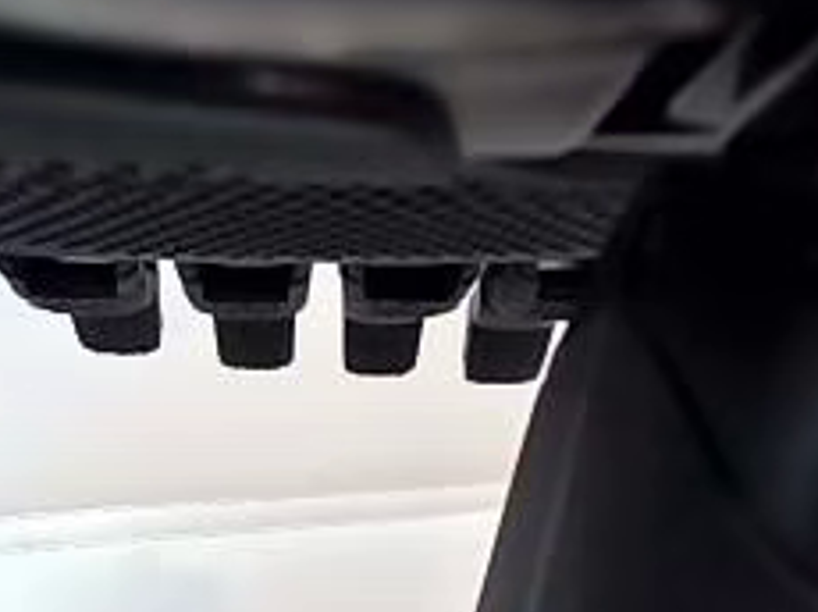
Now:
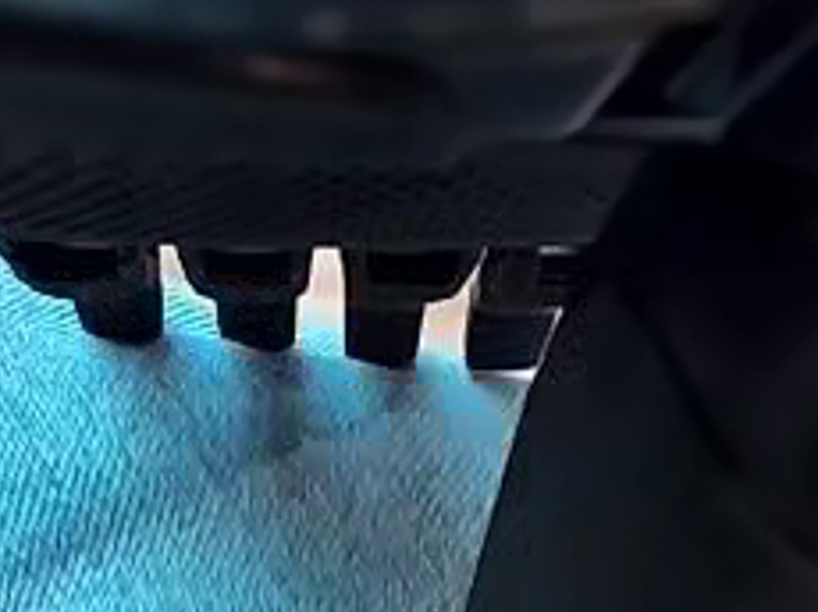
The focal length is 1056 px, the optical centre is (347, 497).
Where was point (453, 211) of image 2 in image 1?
on the gripper
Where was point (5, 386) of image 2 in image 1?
out of view
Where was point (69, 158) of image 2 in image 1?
on the gripper
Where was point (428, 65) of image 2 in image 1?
on the gripper
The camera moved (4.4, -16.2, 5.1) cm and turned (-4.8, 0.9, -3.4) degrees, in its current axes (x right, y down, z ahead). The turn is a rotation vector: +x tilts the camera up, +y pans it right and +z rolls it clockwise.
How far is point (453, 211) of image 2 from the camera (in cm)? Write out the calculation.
Same point in image 1: it moves with the camera, so can't triangulate
Estimated depth: about 6.9 cm
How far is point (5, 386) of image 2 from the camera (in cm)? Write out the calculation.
Same point in image 1: out of view, so can't triangulate
Estimated depth: about 15.3 cm
